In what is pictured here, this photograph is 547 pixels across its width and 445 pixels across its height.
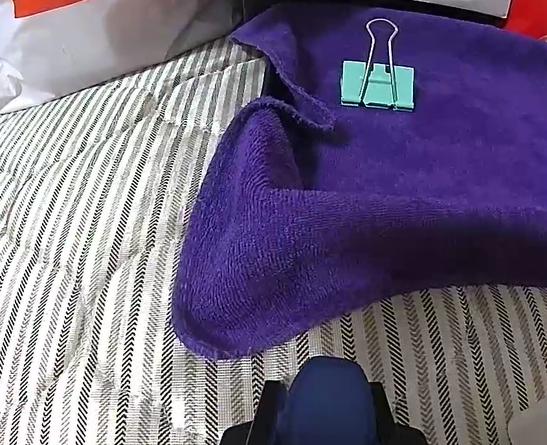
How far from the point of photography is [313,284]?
0.13 m

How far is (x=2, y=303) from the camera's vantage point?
15.0 centimetres

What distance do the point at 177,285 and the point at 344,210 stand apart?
0.201ft

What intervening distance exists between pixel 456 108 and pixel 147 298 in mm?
201

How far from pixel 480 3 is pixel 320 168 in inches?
8.26

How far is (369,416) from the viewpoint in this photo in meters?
0.08

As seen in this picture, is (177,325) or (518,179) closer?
(177,325)

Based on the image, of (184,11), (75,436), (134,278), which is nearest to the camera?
(75,436)

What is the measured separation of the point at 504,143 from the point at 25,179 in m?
0.28

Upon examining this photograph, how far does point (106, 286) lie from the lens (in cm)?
15.3

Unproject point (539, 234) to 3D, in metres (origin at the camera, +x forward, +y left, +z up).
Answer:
(0.120, -0.094, -0.001)

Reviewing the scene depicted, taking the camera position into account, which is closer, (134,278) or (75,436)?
(75,436)

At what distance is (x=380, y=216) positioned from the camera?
122mm

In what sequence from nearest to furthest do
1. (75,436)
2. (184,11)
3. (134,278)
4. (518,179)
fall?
(75,436)
(134,278)
(518,179)
(184,11)

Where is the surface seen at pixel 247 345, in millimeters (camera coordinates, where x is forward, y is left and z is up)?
(127, 9, -40)

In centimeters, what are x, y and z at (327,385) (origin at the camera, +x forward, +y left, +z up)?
(9.0, -1.3, -3.9)

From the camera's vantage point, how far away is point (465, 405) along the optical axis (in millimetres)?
111

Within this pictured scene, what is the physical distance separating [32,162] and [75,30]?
0.295ft

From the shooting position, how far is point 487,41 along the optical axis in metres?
0.25

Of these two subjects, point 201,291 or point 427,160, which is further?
point 427,160

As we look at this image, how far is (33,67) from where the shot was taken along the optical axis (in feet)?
0.77

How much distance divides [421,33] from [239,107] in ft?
0.48

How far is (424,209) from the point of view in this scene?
0.400ft
